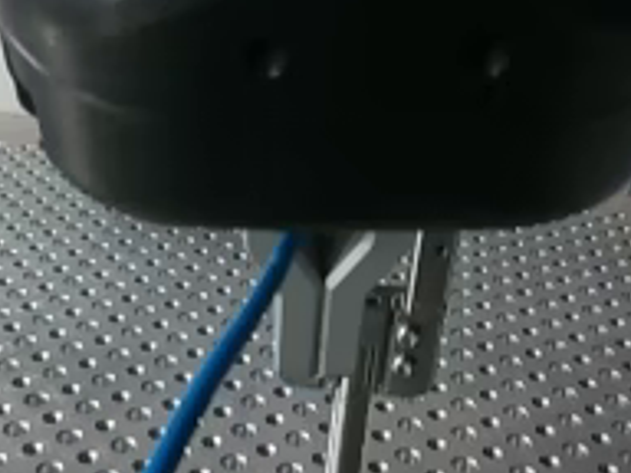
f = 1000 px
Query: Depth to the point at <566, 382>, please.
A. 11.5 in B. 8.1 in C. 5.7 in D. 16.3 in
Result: D
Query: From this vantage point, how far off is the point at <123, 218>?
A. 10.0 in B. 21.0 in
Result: B
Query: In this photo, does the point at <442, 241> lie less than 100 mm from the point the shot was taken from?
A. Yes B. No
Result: B
